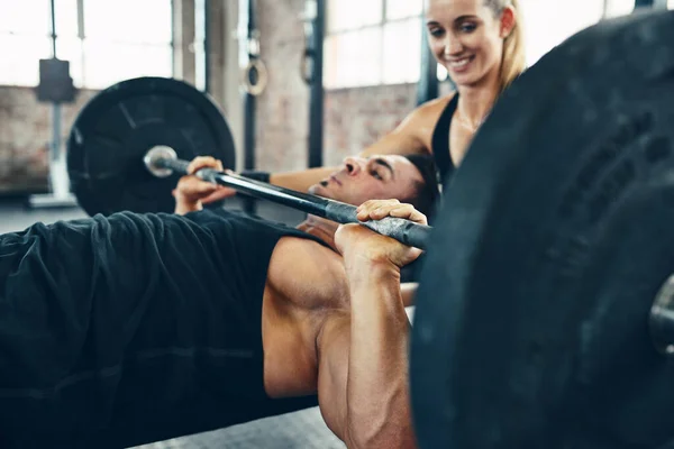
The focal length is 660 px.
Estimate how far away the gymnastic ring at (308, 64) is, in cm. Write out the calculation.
Edge pixels: (308, 48), (306, 84)
Real span ≈ 24.4 cm
Span in the image = √((308 − 306)² + (84 − 48)²) = 36 px
Distance = focal length × real span / span in the image = 660 × 24.4 / 36 = 447.3 cm
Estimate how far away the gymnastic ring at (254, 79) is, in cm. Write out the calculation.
Edge pixels: (256, 58), (256, 96)
Real span ≈ 30.4 cm
Span in the image = 96 − 58 = 38 px
Distance = focal length × real span / span in the image = 660 × 30.4 / 38 = 528.0 cm
